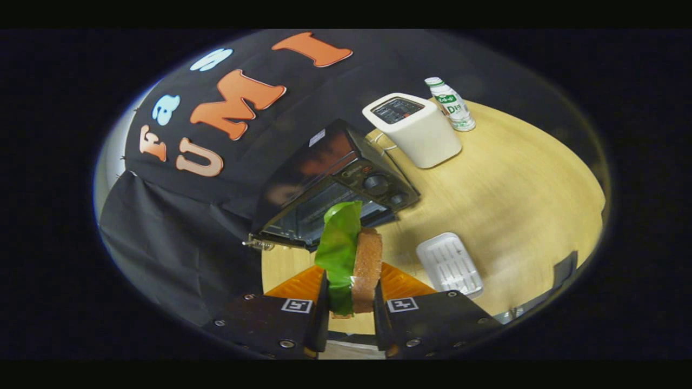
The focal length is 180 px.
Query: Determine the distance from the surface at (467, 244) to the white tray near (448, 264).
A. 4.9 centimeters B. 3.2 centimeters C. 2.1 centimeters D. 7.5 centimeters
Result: A
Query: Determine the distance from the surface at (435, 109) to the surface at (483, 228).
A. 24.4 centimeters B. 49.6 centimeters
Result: A
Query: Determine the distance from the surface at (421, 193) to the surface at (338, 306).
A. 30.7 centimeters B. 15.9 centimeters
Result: A
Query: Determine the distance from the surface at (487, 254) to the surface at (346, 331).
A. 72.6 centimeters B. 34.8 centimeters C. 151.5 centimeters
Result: B
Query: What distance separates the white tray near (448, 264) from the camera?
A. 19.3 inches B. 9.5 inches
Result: B
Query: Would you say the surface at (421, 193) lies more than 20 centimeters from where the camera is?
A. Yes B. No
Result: A
